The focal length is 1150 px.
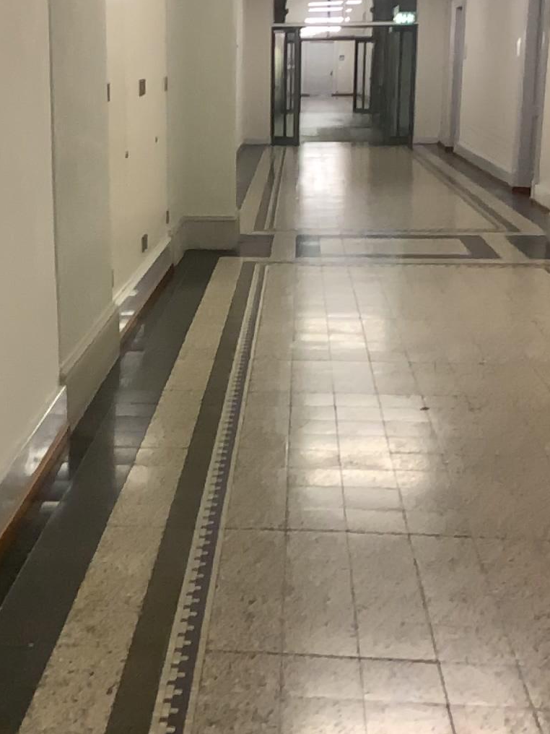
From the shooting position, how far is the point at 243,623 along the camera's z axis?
126 inches

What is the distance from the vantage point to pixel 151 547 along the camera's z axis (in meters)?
3.68

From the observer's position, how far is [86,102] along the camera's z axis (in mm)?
4745

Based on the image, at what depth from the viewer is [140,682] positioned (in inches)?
114

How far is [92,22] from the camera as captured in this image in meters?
4.68

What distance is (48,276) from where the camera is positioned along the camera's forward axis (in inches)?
173

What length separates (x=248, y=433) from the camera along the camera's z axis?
4728 mm

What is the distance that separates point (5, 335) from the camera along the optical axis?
3.88 m

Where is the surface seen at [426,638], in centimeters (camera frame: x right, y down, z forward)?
(40, 72, 314)

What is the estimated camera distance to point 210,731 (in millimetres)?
2700
